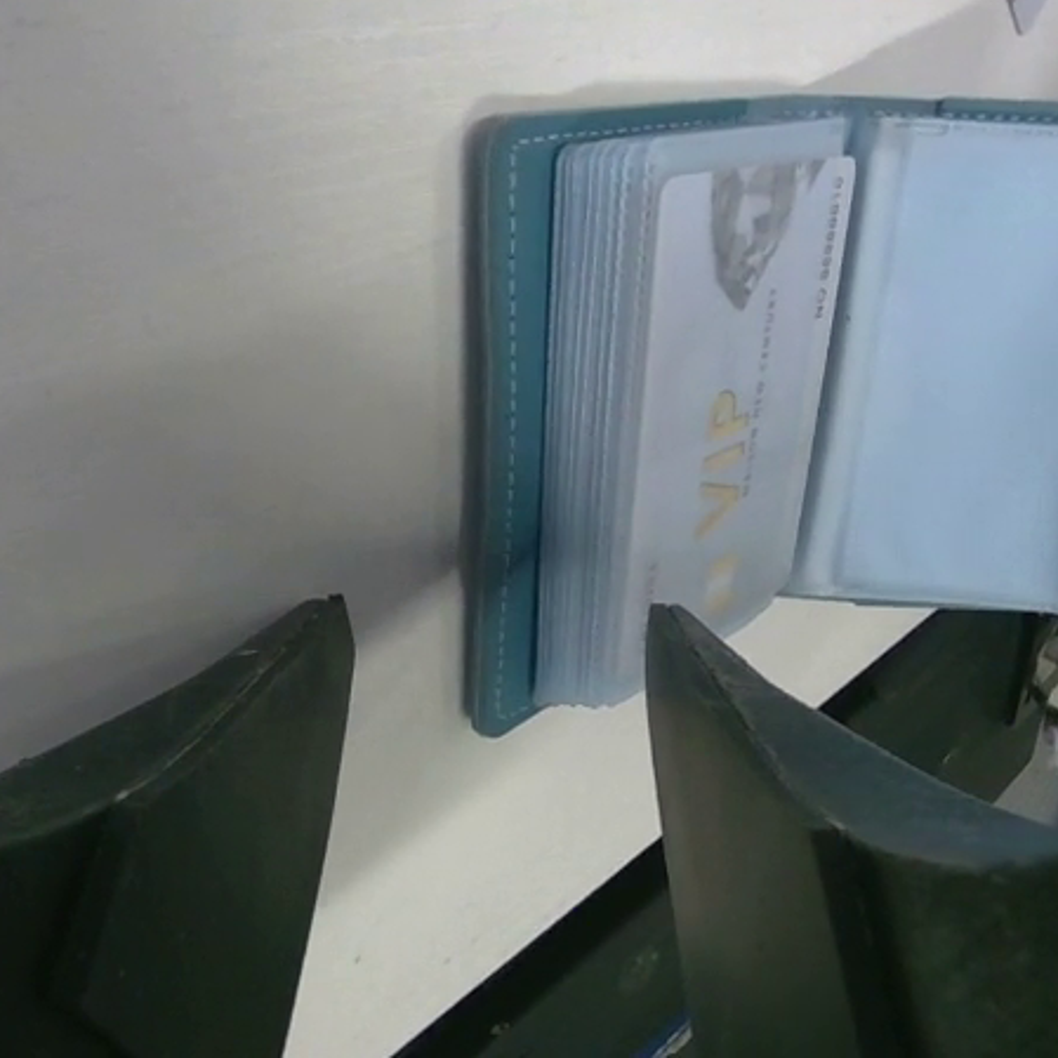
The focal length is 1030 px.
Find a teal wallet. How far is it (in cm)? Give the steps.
Location: (1026, 356)
Edge pixels: (960, 100), (996, 607)
Size in the image = √((996 − 960)² + (607 − 100)²) = 508 px
Real size ≈ 10.0 cm
Depth = focal length × real size / size in the image = 1030 × 10.0 / 508 = 20.3 cm
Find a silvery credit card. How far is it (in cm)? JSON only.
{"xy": [748, 220], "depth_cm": 15.9}
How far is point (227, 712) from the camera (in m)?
0.097
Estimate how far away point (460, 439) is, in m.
0.157
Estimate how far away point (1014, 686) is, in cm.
39.6
